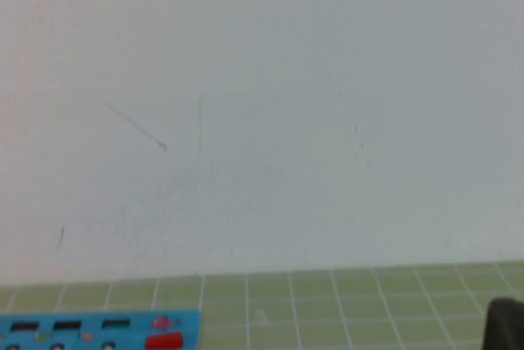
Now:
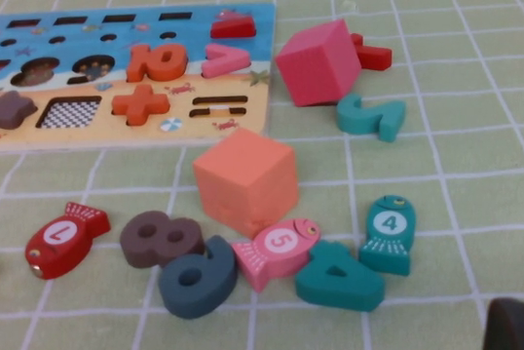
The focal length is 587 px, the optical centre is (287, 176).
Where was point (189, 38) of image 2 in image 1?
[126, 348]
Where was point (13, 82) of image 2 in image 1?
out of view
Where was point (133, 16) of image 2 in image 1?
[80, 322]
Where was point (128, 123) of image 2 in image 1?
out of view
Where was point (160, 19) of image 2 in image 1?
[102, 326]
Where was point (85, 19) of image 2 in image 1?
[37, 324]
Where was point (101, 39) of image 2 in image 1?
[51, 349]
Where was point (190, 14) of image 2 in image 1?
[128, 321]
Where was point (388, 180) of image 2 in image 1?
out of view
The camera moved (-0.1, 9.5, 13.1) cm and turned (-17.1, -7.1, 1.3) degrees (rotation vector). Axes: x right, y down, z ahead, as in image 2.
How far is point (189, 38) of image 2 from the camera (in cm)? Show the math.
Same point in image 1: (126, 348)
Lens distortion: small
Corrected for the turn = (126, 348) rotated by (17.1, 7.1, -1.3) degrees = (209, 169)
Shift in y = 169 - 38 = 131 px
Pixels from centre = 169 - 176 = -7 px
Depth = (focal length · move down - pixels from centre · move ahead) / shift = (587 · 9.5 - (-7) · 13.1) / 131 = (5576.5 - (-91.7)) / 131 = 5668.2 / 131 = 43.3 cm
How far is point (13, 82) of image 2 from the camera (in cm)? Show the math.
Same point in image 1: out of view, so can't triangulate
Depth by eye ≈ 40.5 cm
